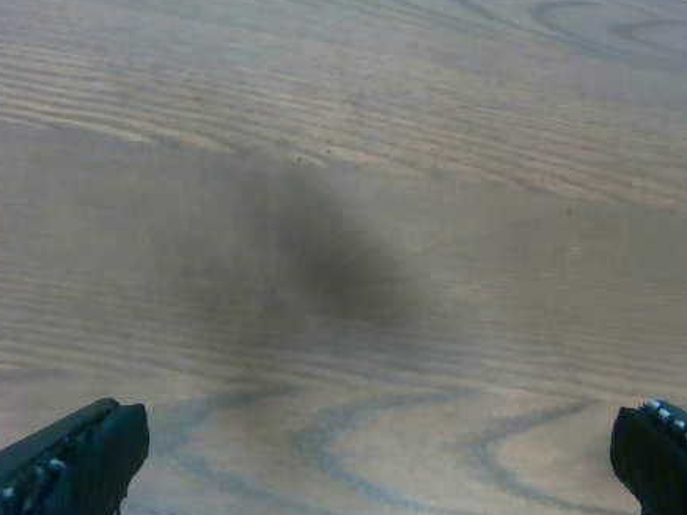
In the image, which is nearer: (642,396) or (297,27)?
(642,396)

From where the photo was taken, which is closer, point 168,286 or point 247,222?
point 168,286

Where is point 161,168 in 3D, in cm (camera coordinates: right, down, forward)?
(-13.9, -6.8, 40.2)

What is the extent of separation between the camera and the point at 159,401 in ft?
1.08

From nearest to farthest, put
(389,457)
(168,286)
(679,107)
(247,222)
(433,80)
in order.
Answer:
1. (389,457)
2. (168,286)
3. (247,222)
4. (433,80)
5. (679,107)

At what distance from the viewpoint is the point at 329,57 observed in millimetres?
477

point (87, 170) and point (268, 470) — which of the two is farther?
point (87, 170)

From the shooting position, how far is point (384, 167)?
0.43 meters

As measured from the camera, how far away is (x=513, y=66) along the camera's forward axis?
509mm

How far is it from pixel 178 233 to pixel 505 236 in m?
0.26

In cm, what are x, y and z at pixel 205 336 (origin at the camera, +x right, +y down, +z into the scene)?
(-9.2, 5.3, 35.1)

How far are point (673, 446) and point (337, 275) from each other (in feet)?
1.03

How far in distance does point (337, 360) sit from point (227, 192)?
154mm

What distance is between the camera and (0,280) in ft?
1.15

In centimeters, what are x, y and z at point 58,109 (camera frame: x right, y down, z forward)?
(-22.1, -11.6, 41.2)

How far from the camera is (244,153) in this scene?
16.45 inches

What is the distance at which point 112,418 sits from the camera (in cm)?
8.6

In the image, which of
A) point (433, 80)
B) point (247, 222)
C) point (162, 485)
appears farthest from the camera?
point (433, 80)

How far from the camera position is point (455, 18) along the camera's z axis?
52.8 cm

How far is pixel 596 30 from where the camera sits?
0.56 m

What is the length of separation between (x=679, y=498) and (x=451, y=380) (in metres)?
0.29

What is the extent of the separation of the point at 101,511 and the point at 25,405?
28.0cm

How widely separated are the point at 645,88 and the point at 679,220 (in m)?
0.17
